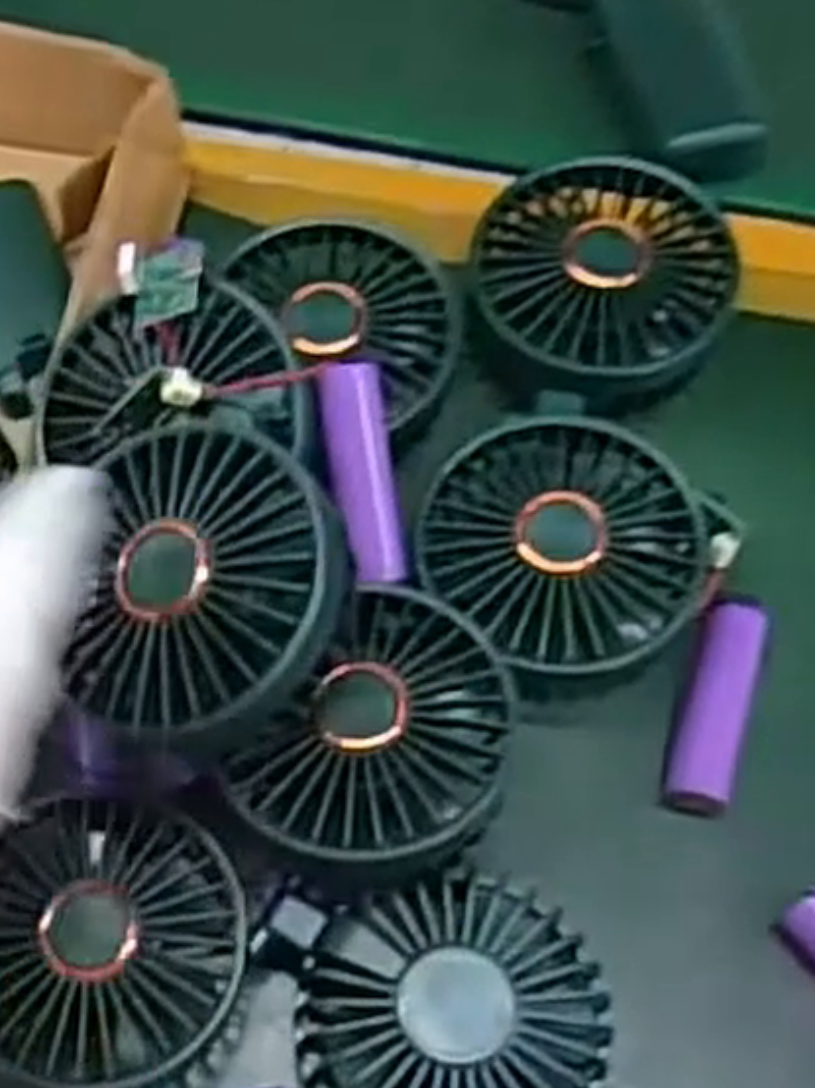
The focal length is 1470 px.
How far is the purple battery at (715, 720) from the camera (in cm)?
46.3
